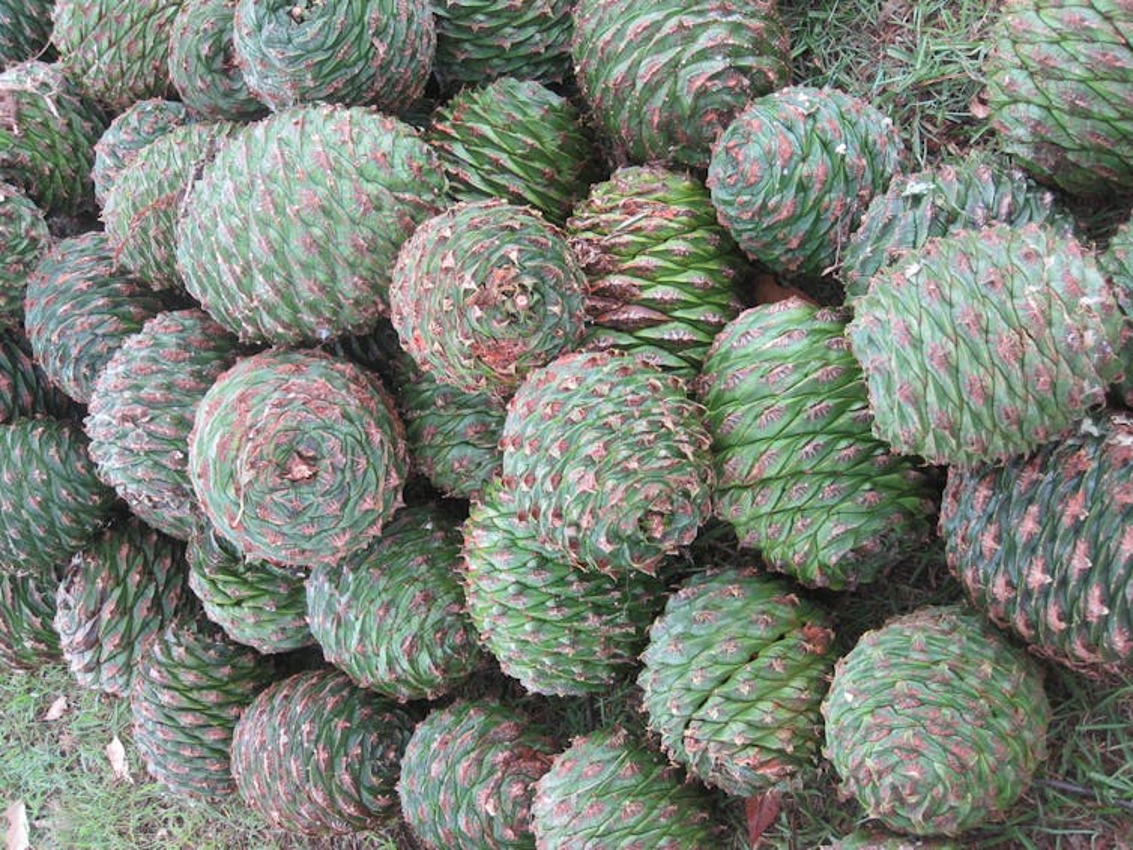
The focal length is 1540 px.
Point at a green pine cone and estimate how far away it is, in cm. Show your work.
Position in the image: (806, 451)
Edge pixels: (746, 313), (866, 580)
Size in the image = sqrt((866 - 746)^2 + (580 - 313)^2) = 293 px
Actual size ≈ 26.0 cm
Depth = focal length * actual size / size in the image = 1540 * 26.0 / 293 = 136.7 cm
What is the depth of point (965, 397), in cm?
124.0
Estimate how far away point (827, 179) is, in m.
1.41
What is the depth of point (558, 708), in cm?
160.7
